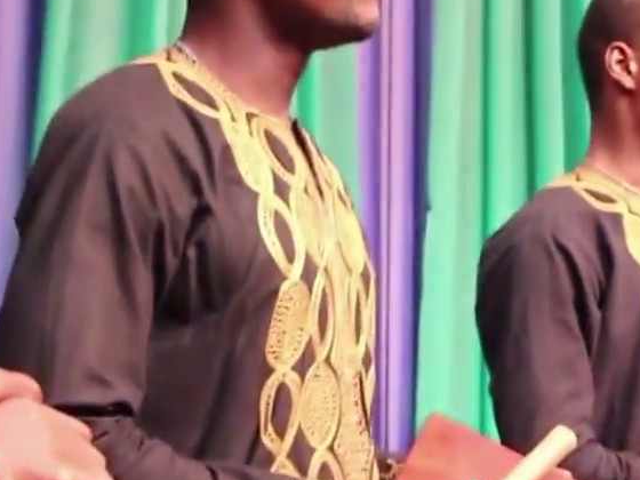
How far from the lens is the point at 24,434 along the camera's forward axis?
224 centimetres

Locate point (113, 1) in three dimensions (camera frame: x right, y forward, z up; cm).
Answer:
(-31, 594, 36)

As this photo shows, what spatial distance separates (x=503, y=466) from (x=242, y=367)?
35cm

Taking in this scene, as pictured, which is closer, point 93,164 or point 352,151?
point 93,164

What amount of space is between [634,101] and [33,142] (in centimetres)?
87

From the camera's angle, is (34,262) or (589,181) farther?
(589,181)

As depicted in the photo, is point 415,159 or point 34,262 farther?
point 415,159

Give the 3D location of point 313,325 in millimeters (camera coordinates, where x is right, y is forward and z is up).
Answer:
(-6, 3641, -78)

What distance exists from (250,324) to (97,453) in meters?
1.19

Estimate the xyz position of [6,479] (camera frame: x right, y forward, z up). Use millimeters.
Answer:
(-172, 2167, -131)

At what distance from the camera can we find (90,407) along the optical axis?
3.34 meters

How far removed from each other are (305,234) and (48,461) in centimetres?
149

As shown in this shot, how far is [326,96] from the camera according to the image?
6.58 m

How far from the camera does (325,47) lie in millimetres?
4200

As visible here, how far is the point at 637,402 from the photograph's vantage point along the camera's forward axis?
193 inches

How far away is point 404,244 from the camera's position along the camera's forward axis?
22.7 feet

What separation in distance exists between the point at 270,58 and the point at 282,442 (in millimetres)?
576

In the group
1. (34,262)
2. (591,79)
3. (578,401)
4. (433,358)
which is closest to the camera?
(34,262)

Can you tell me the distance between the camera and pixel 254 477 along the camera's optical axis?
11.1ft

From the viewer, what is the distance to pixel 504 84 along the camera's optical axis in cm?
727

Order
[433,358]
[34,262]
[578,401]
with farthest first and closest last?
1. [433,358]
2. [578,401]
3. [34,262]

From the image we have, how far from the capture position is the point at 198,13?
4094 mm

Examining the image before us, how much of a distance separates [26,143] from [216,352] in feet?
7.23
